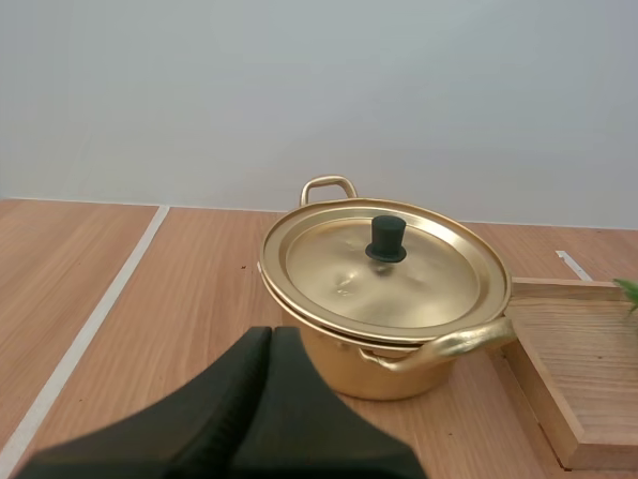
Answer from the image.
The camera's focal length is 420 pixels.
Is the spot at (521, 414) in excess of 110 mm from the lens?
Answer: Yep.
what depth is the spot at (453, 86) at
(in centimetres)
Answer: 42.4 cm.
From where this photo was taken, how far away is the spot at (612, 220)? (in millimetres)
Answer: 511 mm.
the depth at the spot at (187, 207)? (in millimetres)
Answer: 488 mm.
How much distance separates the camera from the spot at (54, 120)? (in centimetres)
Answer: 43.4 cm.
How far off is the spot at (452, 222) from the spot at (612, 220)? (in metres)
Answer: 0.312 m.
